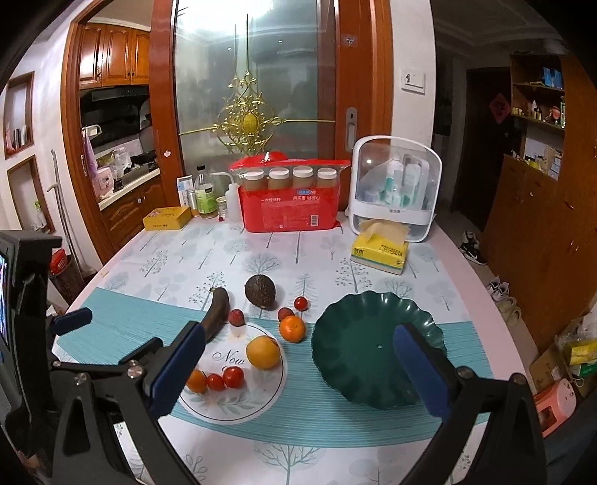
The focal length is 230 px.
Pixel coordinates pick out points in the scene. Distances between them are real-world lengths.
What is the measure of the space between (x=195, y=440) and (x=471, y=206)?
3.228 meters

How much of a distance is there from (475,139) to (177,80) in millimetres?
3105

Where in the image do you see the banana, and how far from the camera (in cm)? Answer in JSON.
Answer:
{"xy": [215, 315], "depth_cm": 38.9}

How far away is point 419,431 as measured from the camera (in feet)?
0.740

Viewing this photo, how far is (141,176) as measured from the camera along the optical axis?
1495mm

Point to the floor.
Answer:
(521,335)

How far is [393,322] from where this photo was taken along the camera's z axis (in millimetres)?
399

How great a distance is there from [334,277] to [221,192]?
52.4cm

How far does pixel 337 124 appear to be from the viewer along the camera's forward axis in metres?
0.668

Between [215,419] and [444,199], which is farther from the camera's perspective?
[444,199]

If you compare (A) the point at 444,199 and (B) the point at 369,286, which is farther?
(A) the point at 444,199

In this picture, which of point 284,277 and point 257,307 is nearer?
point 257,307

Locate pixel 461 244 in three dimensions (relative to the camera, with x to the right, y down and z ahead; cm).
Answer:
(164.1, -12.7, 188.7)

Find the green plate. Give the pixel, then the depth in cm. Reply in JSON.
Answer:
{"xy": [377, 347], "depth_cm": 35.7}

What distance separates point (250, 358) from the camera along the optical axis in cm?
32.1

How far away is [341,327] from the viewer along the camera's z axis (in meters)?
0.398

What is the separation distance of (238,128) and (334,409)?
84.3 cm

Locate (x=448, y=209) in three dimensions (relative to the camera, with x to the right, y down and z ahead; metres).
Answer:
(2.059, -0.655, 2.631)

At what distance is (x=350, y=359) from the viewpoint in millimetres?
342

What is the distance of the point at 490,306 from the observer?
0.406 meters
